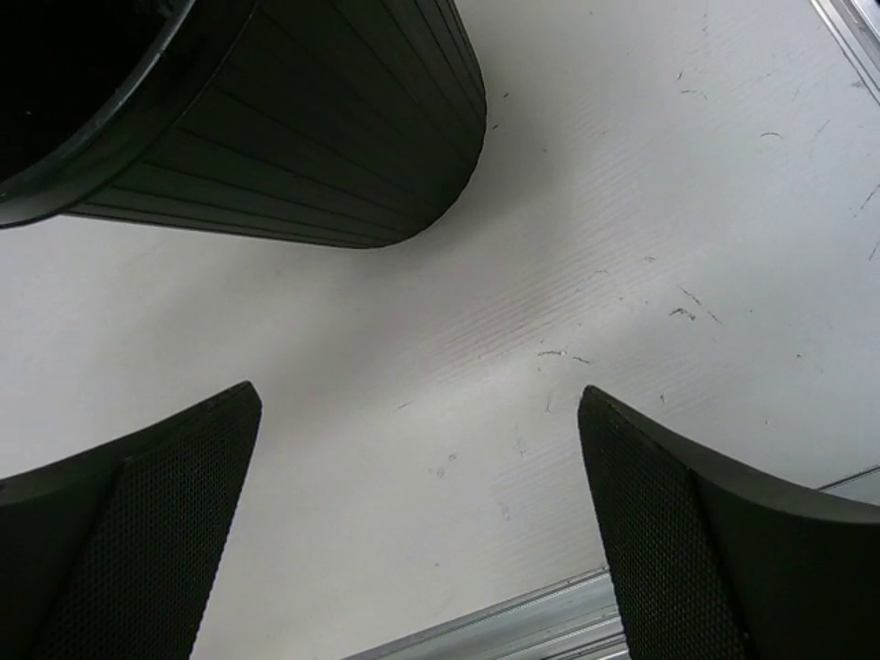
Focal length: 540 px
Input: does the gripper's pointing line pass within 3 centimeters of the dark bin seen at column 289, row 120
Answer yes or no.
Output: no
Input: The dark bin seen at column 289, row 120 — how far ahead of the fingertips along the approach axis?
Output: ~8.9 centimeters
